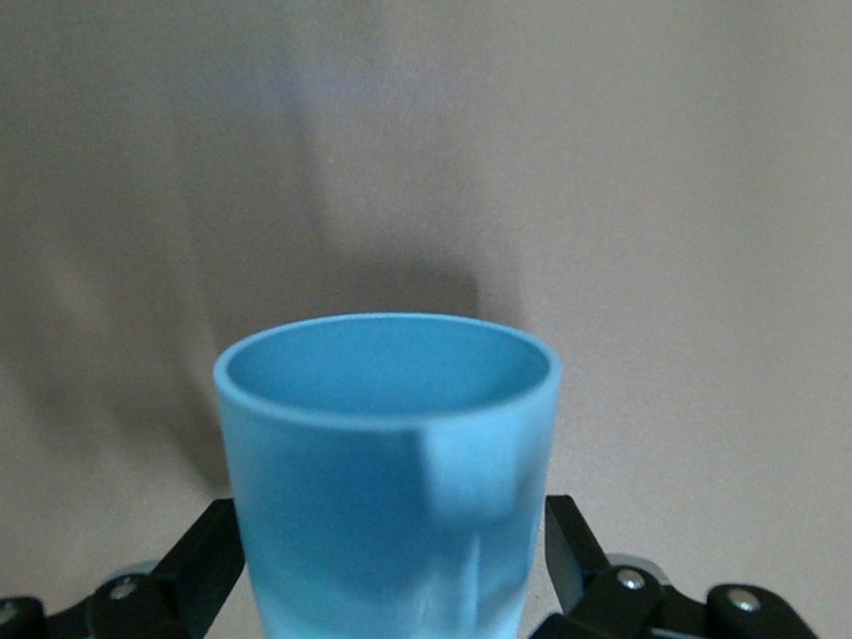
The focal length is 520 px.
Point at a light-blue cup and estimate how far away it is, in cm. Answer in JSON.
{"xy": [389, 435], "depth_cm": 10.1}
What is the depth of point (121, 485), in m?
0.155
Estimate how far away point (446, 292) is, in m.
0.164
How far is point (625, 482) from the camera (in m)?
0.179
